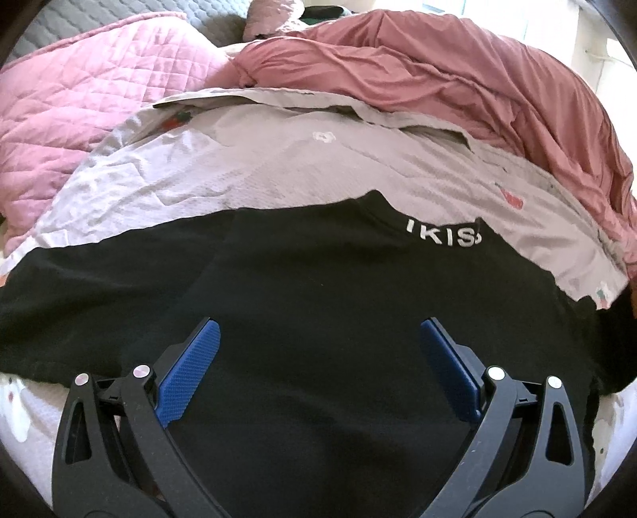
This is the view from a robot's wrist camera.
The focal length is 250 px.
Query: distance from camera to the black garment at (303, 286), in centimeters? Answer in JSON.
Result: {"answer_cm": 16.3}
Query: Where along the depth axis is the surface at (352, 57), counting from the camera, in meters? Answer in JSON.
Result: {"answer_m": 0.378}
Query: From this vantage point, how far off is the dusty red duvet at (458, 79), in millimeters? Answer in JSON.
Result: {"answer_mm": 359}
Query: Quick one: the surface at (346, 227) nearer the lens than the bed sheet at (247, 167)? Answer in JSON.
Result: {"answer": true}
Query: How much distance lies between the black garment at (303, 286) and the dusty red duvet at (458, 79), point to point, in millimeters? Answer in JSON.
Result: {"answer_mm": 537}
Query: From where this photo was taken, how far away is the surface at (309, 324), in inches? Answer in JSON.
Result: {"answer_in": 5.7}
